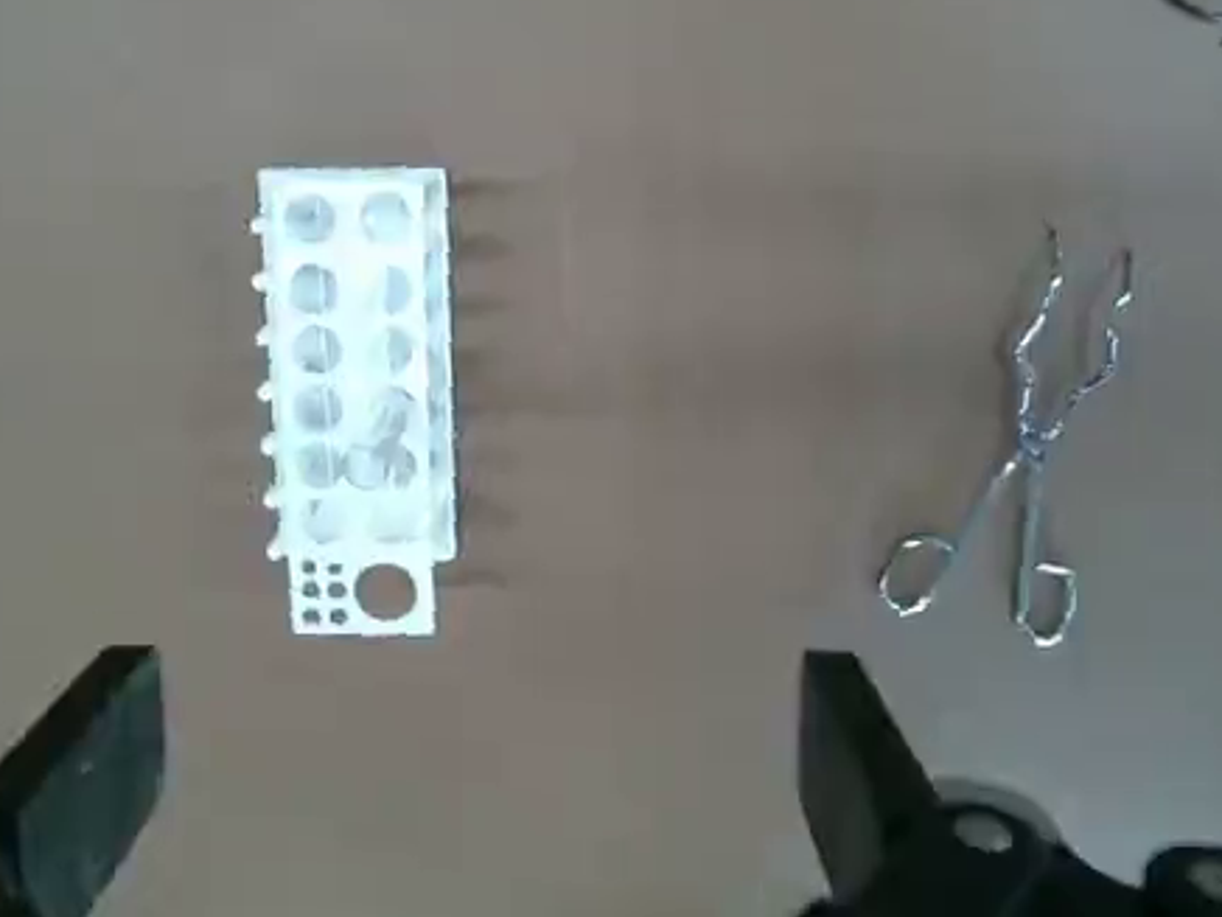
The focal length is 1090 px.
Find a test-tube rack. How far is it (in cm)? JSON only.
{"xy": [354, 399], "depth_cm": 50.9}
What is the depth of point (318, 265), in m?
0.50
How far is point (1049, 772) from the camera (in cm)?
63.8
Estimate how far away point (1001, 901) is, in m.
0.09
